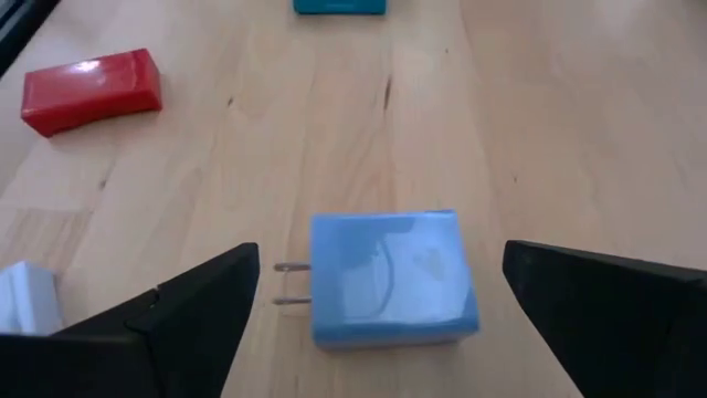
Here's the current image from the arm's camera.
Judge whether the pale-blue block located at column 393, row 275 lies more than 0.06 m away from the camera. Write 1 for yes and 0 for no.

1

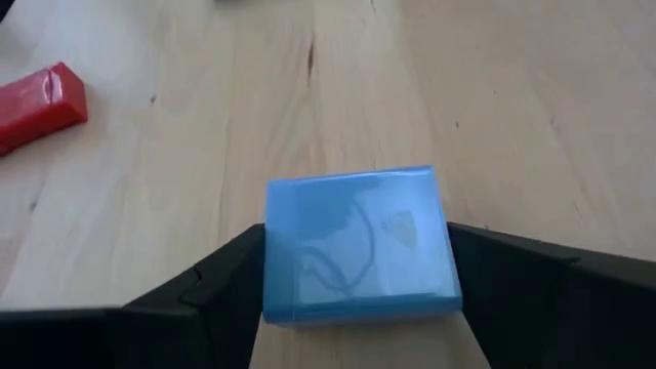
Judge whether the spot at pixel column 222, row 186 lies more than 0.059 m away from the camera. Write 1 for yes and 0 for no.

1

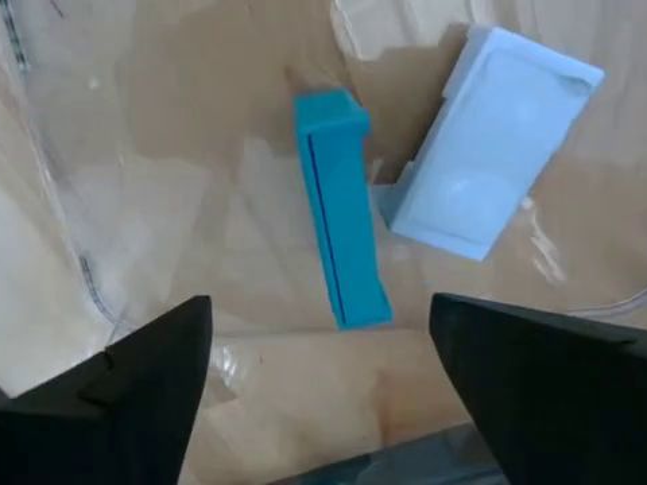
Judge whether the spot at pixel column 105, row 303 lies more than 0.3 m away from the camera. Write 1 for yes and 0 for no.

0

